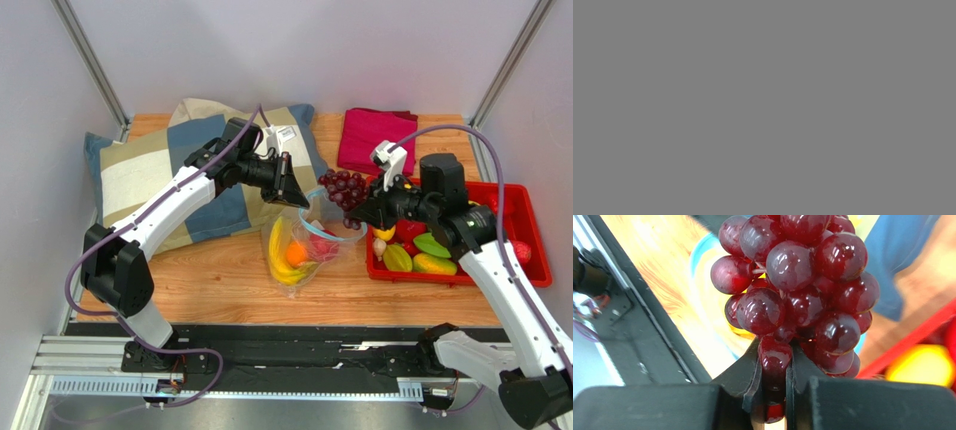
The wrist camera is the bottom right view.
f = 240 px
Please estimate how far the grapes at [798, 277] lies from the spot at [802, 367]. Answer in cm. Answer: 3.6 centimetres.
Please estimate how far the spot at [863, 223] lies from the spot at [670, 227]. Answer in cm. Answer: 41.5 centimetres.
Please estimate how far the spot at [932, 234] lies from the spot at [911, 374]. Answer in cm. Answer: 24.1 centimetres.
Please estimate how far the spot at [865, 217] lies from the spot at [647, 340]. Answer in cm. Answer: 44.9 centimetres.
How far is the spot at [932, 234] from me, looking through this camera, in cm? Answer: 36.5 centimetres.
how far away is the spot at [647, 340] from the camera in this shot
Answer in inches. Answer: 19.2 inches.
